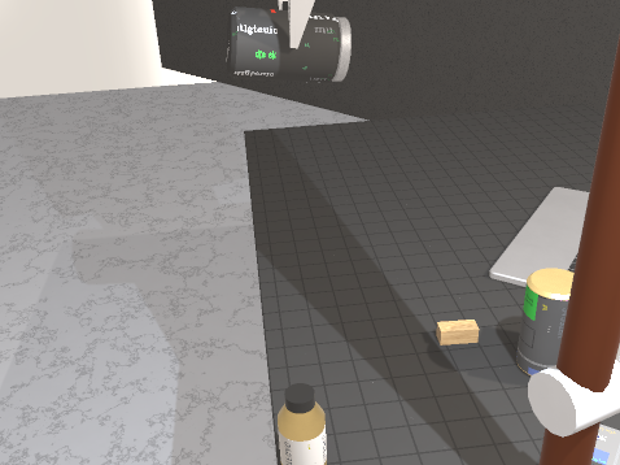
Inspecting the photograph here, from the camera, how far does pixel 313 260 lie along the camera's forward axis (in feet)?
3.578

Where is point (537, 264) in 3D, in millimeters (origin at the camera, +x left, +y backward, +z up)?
(-344, -1028, -48)

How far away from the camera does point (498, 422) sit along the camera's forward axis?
2.464ft

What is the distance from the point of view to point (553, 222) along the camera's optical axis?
3.759 ft

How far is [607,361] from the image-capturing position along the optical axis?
1.691 ft

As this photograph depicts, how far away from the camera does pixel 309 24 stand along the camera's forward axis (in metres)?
0.867

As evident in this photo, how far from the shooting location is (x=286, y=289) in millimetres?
1017

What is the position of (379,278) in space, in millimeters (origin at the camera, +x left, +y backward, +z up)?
(-106, -1033, -70)

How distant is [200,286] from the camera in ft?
8.045

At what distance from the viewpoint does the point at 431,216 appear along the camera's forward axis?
3.981ft

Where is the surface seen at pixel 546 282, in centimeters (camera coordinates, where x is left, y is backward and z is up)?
(-27.1, -77.8, -5.7)

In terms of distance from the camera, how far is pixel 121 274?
2551 mm
